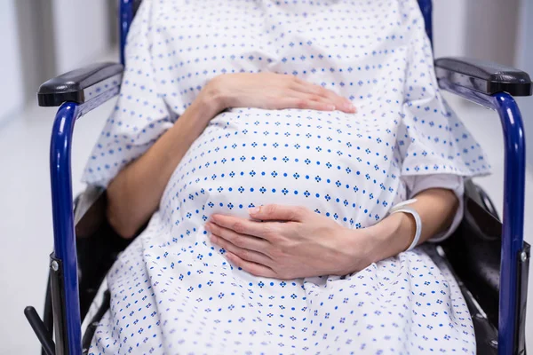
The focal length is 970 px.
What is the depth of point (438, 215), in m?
1.22
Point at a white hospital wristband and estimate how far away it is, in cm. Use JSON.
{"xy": [415, 216], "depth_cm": 117.7}
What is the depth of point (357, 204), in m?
1.15
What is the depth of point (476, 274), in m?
1.23
